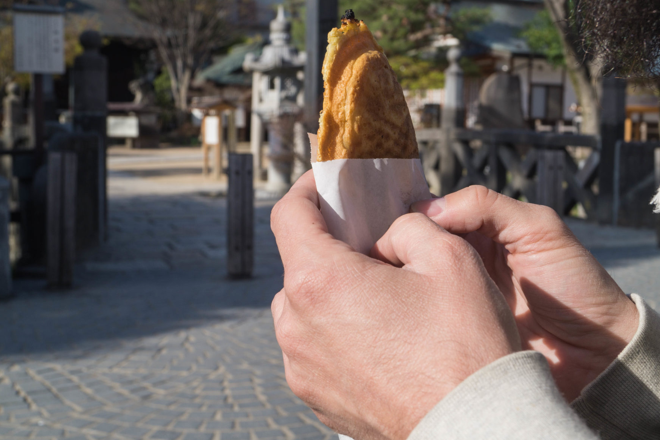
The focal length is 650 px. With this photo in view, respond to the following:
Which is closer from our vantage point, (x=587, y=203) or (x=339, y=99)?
(x=339, y=99)

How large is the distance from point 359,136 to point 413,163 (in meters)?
0.13

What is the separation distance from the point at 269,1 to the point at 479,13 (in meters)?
15.0

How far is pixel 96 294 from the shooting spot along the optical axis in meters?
5.20

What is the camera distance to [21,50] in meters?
6.40

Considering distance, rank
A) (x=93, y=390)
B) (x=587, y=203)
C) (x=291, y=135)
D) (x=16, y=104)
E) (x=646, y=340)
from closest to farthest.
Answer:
(x=646, y=340) < (x=93, y=390) < (x=587, y=203) < (x=291, y=135) < (x=16, y=104)

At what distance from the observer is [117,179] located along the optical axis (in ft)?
46.8

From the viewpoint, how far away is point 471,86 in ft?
68.4

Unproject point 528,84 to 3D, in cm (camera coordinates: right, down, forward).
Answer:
(650, -441, 2107)

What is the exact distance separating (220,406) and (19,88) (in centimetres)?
2016

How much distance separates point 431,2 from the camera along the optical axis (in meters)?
17.7

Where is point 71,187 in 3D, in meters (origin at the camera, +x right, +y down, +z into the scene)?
(-2.03, -0.25, 5.16)

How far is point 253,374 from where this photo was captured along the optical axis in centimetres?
370

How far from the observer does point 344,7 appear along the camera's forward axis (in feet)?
61.4

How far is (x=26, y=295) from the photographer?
510 cm

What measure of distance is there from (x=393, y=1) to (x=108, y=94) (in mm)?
14225

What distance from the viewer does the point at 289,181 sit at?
1192cm

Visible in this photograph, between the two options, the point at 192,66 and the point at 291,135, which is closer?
the point at 291,135

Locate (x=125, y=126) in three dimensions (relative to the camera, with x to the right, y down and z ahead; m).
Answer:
(-7.23, -3.31, 23.21)

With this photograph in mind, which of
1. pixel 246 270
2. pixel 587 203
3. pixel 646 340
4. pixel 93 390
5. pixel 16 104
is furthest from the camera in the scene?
pixel 16 104

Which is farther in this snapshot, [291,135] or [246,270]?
[291,135]

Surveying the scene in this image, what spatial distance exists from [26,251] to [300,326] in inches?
223

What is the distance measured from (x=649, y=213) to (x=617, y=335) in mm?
7775
